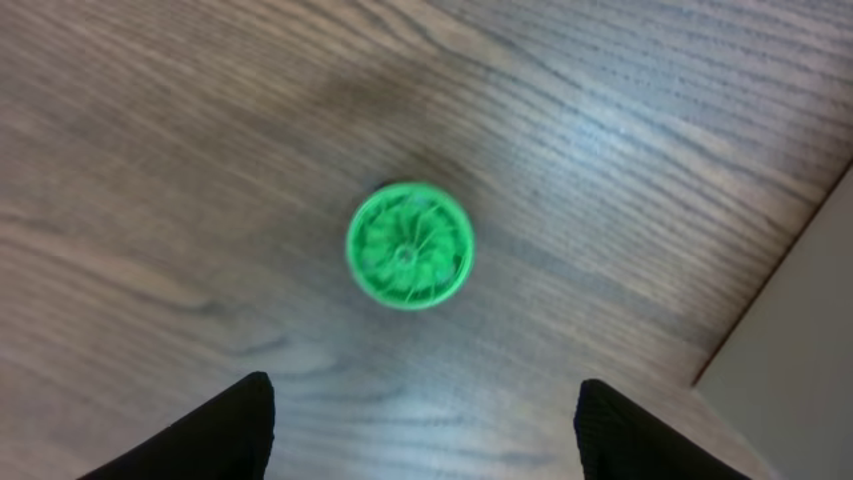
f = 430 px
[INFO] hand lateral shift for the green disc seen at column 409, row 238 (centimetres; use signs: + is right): -0.6
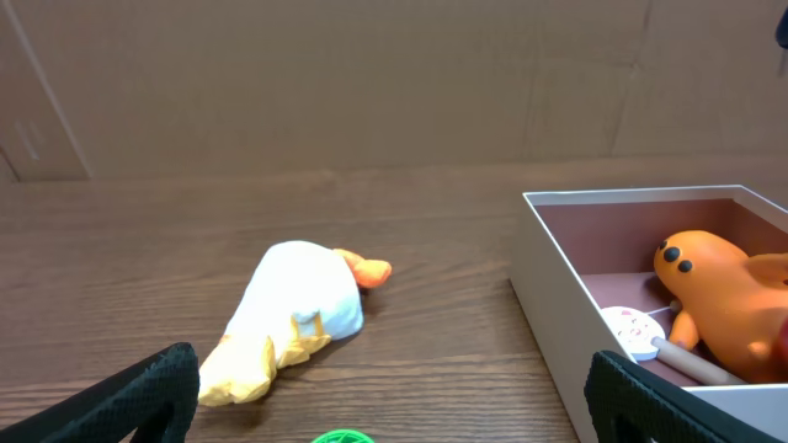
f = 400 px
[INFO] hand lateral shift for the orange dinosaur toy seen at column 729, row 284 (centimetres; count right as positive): +23.9
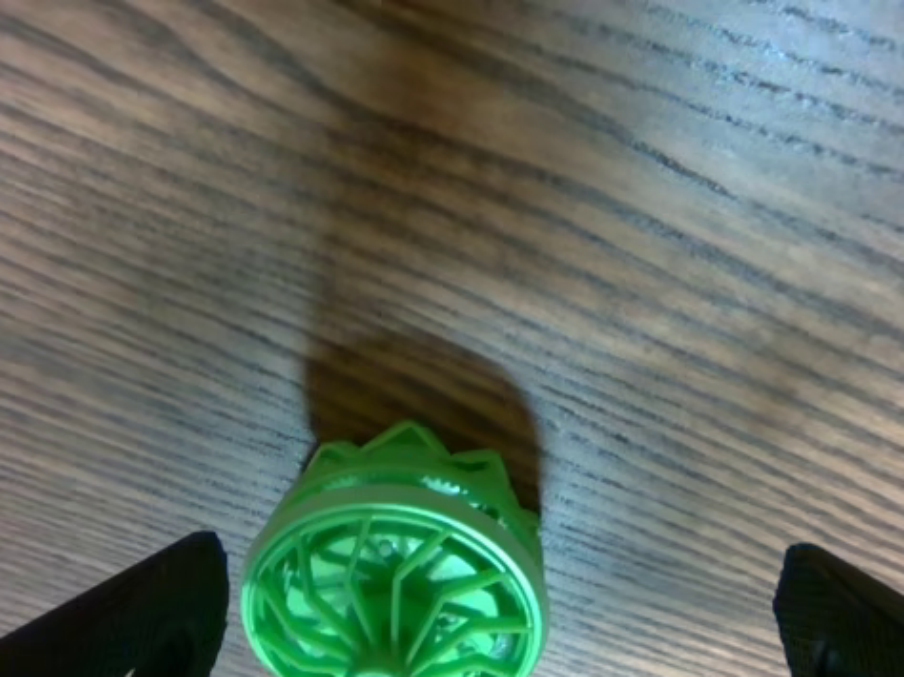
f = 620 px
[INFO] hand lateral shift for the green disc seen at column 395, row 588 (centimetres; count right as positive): -1.6
